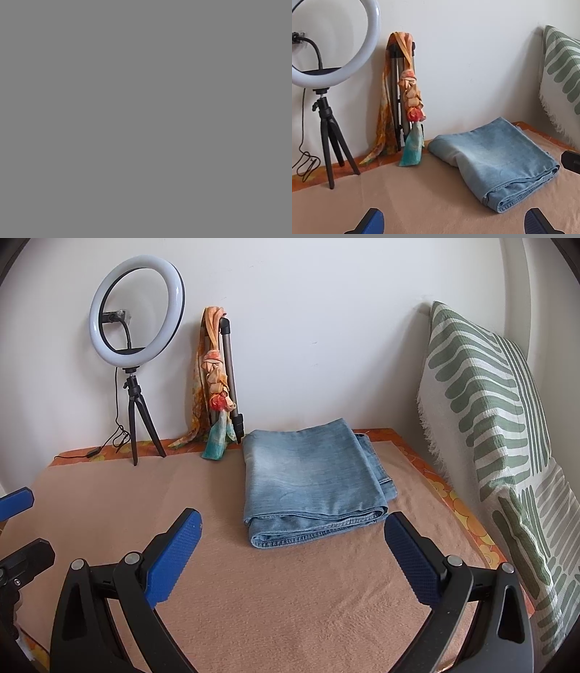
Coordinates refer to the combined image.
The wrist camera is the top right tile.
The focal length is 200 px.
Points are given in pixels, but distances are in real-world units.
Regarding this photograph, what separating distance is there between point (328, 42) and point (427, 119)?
36.9 cm

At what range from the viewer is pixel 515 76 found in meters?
0.711

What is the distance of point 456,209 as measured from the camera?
13.82 inches

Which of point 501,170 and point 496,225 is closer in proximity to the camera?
point 496,225

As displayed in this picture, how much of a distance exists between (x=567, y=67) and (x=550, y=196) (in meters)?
0.495

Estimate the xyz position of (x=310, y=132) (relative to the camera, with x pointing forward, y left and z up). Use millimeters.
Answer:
(478, 344, -27)

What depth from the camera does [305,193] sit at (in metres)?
0.393

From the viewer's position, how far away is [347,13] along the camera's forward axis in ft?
1.414

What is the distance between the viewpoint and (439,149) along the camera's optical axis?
1.654ft

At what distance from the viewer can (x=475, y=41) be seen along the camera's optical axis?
0.603 m

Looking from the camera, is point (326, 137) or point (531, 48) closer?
point (326, 137)

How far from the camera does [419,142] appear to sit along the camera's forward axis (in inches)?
19.19

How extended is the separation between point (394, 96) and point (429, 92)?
0.120 m

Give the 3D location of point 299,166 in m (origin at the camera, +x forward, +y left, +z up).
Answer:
(0.479, 0.404, -0.122)

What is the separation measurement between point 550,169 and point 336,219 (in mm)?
474

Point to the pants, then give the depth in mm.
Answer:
(497, 160), 440 mm

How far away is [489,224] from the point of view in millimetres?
309

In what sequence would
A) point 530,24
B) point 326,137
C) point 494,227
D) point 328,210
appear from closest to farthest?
1. point 494,227
2. point 328,210
3. point 326,137
4. point 530,24
